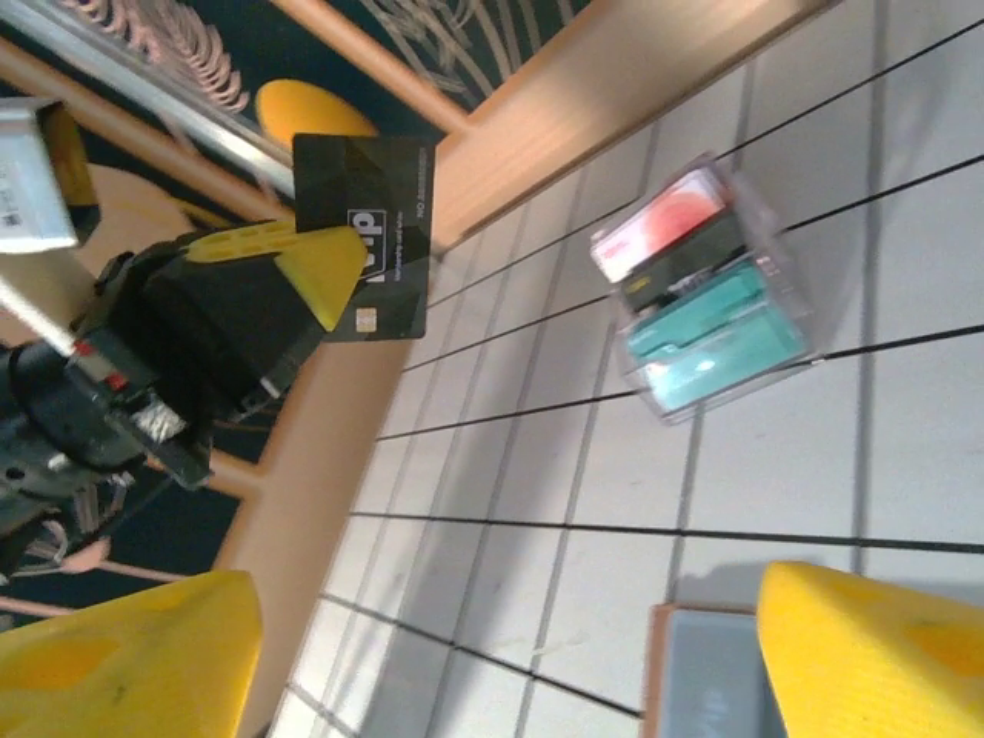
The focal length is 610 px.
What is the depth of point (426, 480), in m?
0.635
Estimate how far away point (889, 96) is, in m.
0.369
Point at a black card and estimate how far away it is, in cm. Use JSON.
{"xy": [366, 231], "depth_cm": 24.2}
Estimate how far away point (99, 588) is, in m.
0.672
